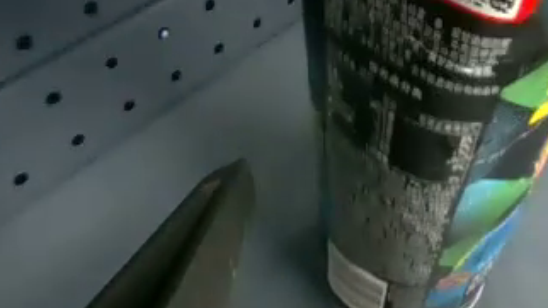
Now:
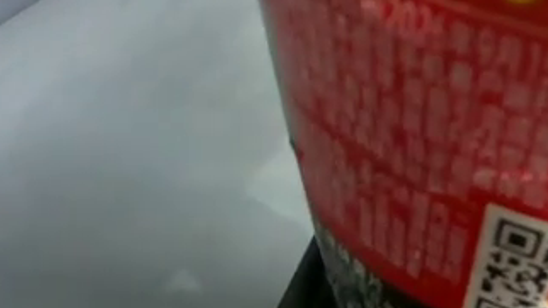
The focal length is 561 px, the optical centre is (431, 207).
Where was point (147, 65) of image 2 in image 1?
hidden
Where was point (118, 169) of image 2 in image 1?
hidden
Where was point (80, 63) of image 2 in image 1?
hidden
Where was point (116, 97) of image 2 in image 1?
hidden
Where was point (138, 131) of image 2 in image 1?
hidden
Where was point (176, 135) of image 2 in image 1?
hidden
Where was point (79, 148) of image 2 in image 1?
hidden
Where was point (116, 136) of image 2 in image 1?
hidden
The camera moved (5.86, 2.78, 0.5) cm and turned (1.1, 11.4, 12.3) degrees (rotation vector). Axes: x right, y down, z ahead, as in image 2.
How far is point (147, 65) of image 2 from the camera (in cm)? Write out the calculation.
Match in image 1: hidden, so can't triangulate
Depth: about 26.6 cm
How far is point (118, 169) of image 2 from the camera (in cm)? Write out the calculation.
Match in image 1: hidden, so can't triangulate
Depth: about 22.7 cm
